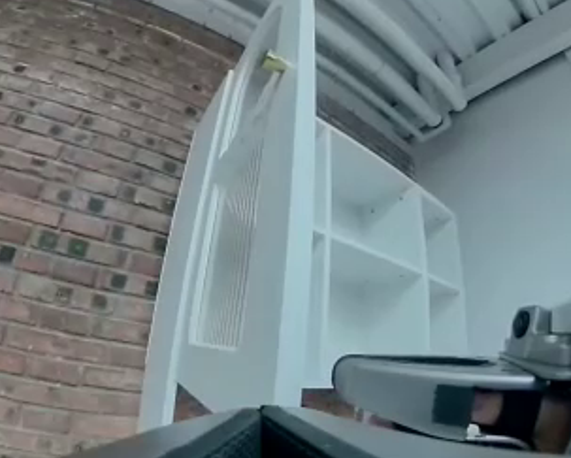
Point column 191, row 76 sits 36.2 inches from the camera.
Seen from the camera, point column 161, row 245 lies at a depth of 27.1 inches.
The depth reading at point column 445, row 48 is 55.2 inches.
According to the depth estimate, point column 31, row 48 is 23.7 inches from the camera.
